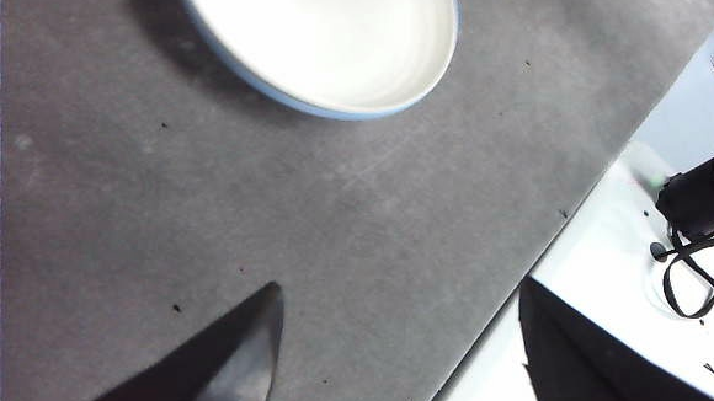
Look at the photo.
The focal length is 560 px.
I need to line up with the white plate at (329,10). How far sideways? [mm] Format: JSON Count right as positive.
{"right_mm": -57}
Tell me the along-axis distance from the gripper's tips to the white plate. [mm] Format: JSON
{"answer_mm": 332}
